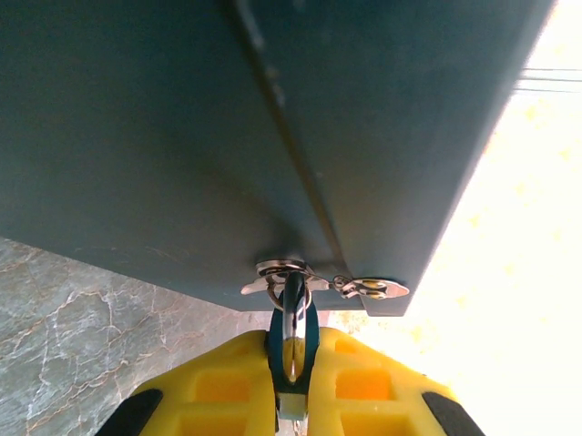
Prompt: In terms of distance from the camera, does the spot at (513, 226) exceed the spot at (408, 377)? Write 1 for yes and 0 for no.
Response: 1

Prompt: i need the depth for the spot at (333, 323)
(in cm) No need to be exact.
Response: approx. 65 cm

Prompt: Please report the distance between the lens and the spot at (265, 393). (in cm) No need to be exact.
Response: approx. 6 cm

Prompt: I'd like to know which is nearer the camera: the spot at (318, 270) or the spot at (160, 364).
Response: the spot at (318, 270)

